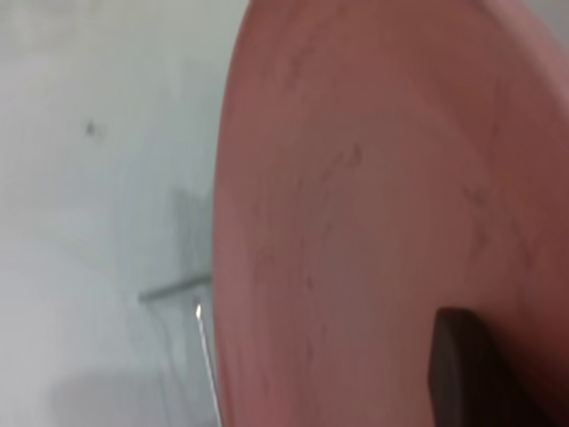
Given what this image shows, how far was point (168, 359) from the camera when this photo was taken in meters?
0.318

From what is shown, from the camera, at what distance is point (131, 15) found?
0.357 m

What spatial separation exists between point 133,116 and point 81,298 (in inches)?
4.59

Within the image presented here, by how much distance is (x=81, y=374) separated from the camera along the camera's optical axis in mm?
299

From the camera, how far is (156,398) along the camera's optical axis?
1.018 feet

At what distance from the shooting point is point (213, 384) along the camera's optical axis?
1.063ft

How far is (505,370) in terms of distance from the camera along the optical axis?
99mm

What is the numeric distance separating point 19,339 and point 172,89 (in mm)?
177

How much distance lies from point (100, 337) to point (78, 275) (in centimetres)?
3.7

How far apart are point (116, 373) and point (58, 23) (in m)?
0.214

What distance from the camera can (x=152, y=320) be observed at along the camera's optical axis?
12.58 inches

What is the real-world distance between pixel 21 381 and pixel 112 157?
13.5cm

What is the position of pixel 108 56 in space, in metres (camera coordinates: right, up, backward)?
(-0.108, 0.102, -0.345)

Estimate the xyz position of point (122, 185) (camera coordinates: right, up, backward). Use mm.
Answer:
(-96, 20, -331)

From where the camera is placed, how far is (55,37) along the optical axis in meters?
0.334

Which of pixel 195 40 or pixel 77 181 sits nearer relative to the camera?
pixel 77 181

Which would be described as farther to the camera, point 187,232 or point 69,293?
point 187,232

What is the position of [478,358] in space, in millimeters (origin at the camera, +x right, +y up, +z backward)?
(37, -26, -102)

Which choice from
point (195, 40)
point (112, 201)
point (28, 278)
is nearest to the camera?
point (28, 278)

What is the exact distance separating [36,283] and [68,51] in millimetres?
143

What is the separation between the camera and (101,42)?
1.133ft

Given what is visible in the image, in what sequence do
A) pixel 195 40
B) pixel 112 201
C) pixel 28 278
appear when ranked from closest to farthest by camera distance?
pixel 28 278 → pixel 112 201 → pixel 195 40

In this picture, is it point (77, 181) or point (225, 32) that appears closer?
point (77, 181)
